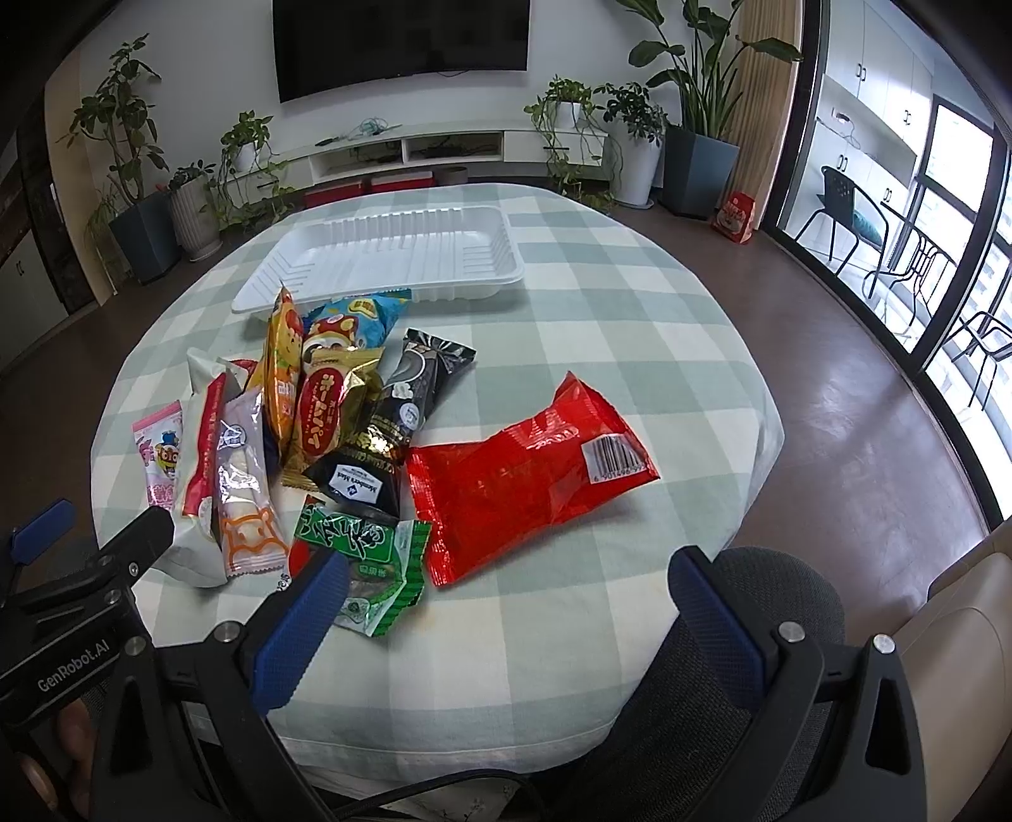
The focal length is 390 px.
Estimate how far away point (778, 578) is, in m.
0.165
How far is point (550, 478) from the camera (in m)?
0.175
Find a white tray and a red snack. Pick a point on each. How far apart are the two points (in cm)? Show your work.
White tray: at (434, 252), depth: about 38.4 cm
Red snack: at (560, 463), depth: about 17.5 cm
Gap across the image: about 23.8 cm
Depth gap = 38.4 - 17.5 = 20.9 cm
Straight-line distance = sqrt(gap across the image^2 + depth gap^2) = sqrt(23.8^2 + 20.9^2) = 31.7 cm
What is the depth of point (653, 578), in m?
0.180
